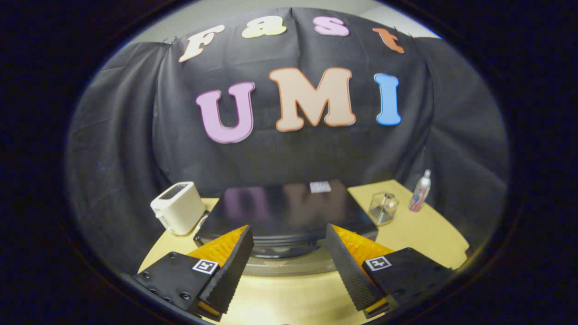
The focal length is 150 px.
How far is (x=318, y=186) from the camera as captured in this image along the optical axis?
0.373m

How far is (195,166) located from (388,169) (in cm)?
103.0

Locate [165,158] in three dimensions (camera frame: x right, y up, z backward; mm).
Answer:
(-715, 40, -659)

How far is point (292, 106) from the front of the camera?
585mm

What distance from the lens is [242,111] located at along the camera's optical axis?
1.971 ft

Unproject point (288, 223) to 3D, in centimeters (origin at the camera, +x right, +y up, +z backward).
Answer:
(-0.1, -12.1, -24.4)

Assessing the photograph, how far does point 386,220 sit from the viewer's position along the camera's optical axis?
409mm

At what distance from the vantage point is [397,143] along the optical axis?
64.0 cm

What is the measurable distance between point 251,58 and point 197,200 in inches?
29.10

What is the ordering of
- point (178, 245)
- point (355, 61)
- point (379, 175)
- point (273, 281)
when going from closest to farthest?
1. point (273, 281)
2. point (178, 245)
3. point (355, 61)
4. point (379, 175)

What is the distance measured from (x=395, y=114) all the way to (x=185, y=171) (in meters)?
1.158

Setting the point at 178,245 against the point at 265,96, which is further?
the point at 265,96

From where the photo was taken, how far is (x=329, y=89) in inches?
21.83

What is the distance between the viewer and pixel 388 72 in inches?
20.00

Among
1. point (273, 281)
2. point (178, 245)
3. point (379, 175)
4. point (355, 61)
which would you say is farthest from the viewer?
point (379, 175)

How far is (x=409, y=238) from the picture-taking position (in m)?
0.307

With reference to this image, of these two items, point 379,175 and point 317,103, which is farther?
point 379,175

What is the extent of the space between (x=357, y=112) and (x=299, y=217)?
57.7 cm

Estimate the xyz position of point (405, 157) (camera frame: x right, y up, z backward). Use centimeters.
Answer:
(65.5, 4.4, -67.2)

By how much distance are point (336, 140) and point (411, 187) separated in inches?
25.51

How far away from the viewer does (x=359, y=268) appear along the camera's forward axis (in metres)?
0.059

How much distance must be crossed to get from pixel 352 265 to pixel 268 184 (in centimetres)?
67.0
